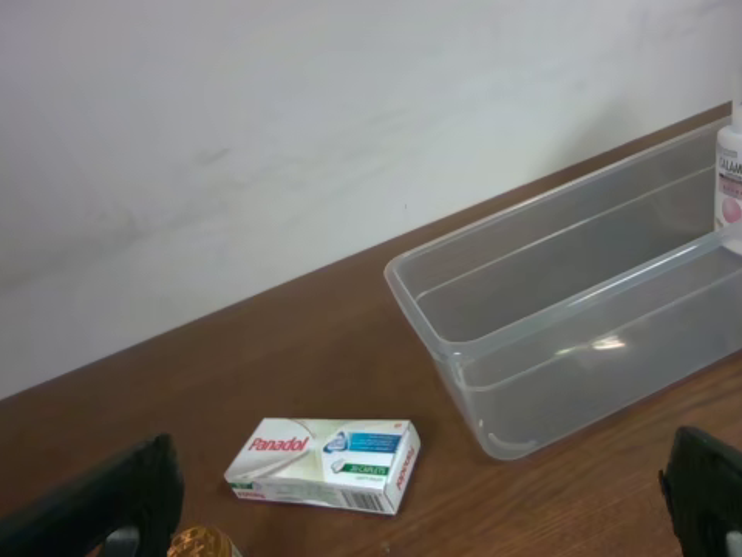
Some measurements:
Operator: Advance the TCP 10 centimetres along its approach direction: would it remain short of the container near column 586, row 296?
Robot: yes
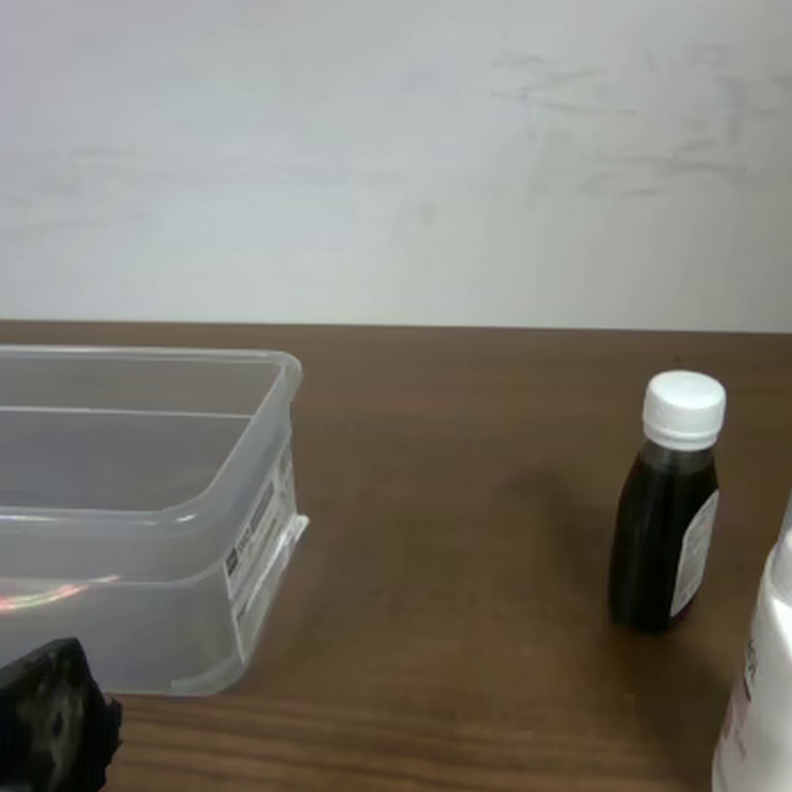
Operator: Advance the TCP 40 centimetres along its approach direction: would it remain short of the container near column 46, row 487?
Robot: no
